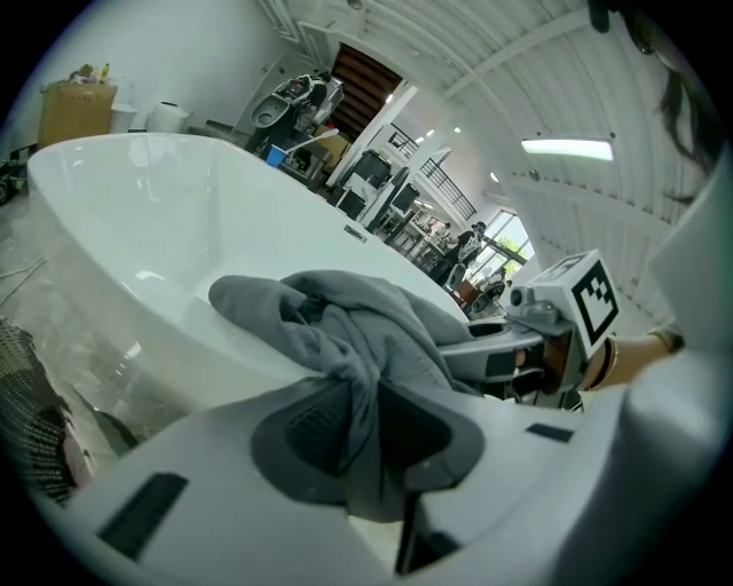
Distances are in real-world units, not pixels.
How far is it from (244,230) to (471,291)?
4117 mm

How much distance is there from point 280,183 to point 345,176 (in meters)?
2.639

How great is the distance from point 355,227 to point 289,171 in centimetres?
223.5

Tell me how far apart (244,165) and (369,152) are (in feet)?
8.802

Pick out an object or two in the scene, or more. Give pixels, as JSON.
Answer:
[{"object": "cloth", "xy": [343, 327]}]

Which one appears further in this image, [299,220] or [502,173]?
[502,173]

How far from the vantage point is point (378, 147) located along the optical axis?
3093 mm

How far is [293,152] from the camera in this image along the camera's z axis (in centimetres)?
200.3

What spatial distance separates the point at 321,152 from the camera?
75.09 inches

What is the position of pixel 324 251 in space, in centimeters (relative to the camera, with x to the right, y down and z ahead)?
(-17.1, -17.9, 72.8)

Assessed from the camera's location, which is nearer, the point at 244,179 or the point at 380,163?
the point at 244,179

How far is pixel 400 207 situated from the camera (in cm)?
291.7

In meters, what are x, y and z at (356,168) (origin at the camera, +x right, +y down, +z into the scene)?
(-0.118, -2.052, 2.493)

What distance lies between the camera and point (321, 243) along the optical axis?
70.9cm

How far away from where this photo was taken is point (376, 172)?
2506 millimetres

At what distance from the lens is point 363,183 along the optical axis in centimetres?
209.4

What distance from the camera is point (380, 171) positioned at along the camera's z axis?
8.213 feet
